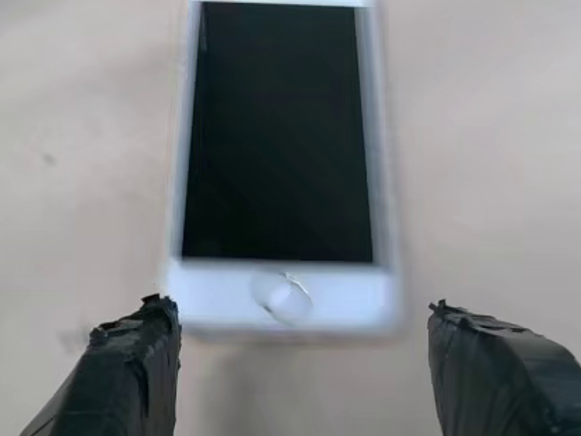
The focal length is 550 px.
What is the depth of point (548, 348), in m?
0.072
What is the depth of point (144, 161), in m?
0.151
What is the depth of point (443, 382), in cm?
9.3
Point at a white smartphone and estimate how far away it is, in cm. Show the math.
Location: (280, 247)
Endpoints: (177, 150), (382, 150)
Size in pixels = 382 − 177 = 205 px
True size ≈ 5.5 cm
Distance from the camera = focal length × true size ÷ size in pixels = 550 × 5.5 ÷ 205 = 14.8 cm
